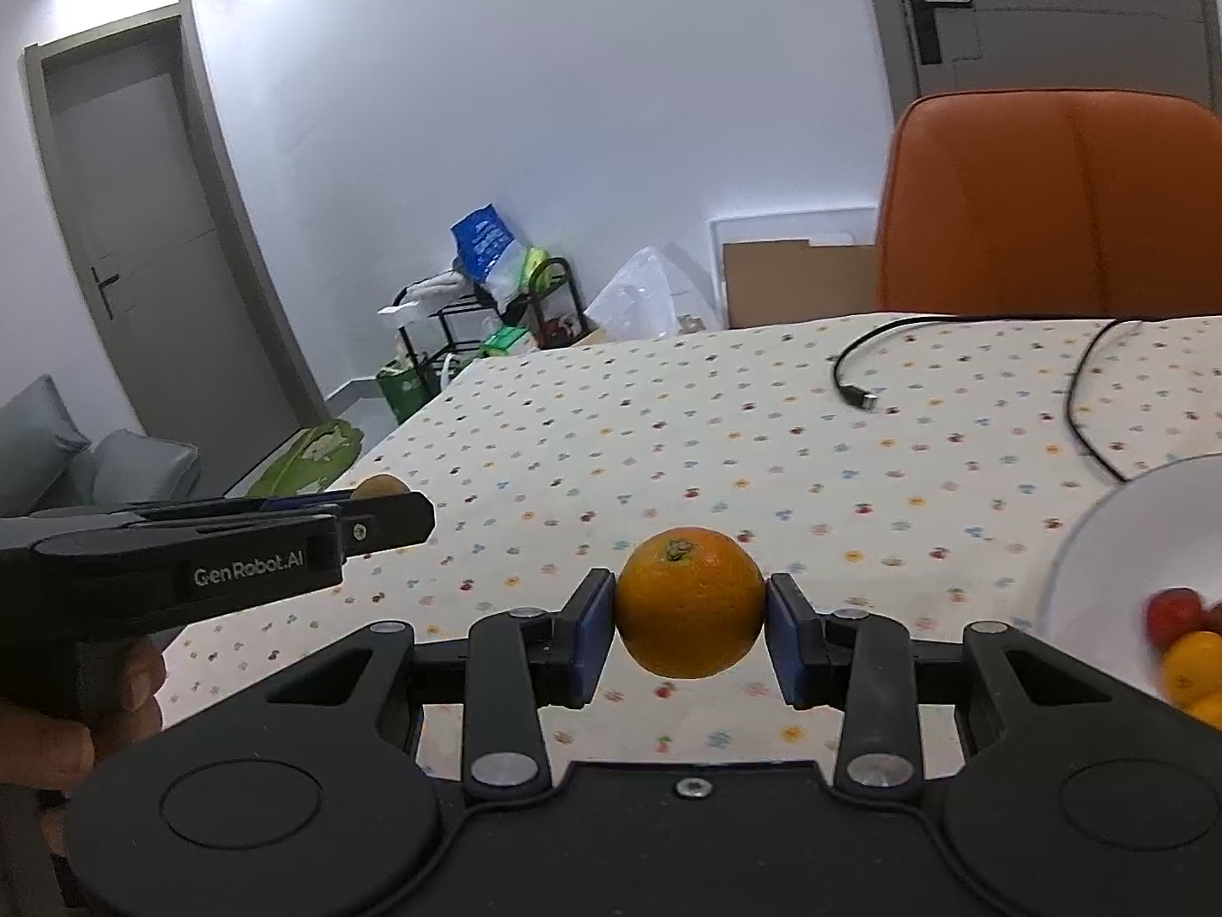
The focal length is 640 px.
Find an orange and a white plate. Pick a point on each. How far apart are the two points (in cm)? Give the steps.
Orange: pixel (692, 594), depth ≈ 12.4 cm
White plate: pixel (1221, 525), depth ≈ 19.1 cm
Difference across the image ≈ 21.2 cm
Depth difference = 19.1 − 12.4 = 6.7 cm
Total distance = √(difference across the image² + depth difference²) = √(21.2² + 6.7²) = 22.2 cm
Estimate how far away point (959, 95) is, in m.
0.486
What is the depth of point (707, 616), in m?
0.123
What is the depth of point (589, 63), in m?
1.538
